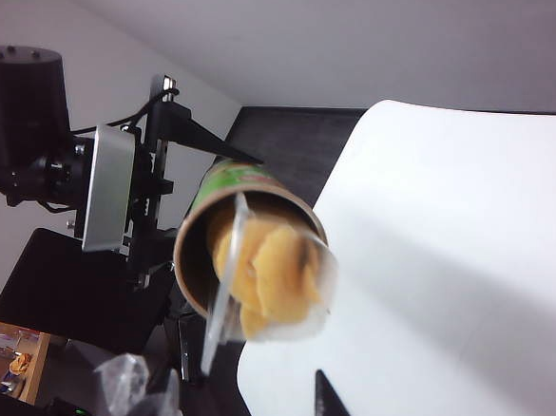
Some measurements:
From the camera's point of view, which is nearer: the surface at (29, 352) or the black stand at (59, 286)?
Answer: black stand at (59, 286)
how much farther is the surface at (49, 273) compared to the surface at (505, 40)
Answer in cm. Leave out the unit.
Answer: 80
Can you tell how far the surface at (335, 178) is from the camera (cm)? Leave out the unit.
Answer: 65
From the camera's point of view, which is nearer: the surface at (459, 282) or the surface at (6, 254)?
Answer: surface at (459, 282)
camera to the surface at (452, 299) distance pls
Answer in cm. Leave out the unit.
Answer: 38
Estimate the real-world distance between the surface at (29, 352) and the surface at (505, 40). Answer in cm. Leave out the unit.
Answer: 261
